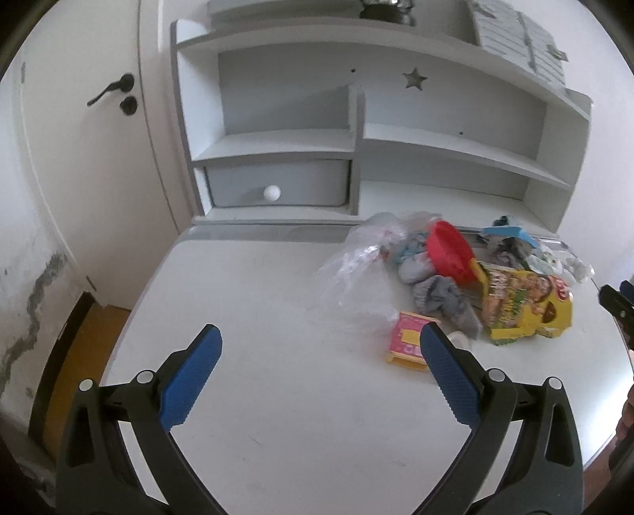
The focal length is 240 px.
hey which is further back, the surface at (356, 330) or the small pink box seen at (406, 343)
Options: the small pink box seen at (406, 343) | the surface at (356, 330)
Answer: the surface at (356, 330)
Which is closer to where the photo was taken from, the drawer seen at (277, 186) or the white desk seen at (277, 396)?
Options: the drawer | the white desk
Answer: the white desk
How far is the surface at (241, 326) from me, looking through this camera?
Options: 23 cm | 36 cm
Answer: 23 cm
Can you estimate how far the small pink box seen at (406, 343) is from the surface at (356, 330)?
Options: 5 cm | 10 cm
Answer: 5 cm
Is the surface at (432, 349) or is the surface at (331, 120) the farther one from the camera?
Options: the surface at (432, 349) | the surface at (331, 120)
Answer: the surface at (331, 120)
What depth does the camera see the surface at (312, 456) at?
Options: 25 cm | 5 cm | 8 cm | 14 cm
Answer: 14 cm
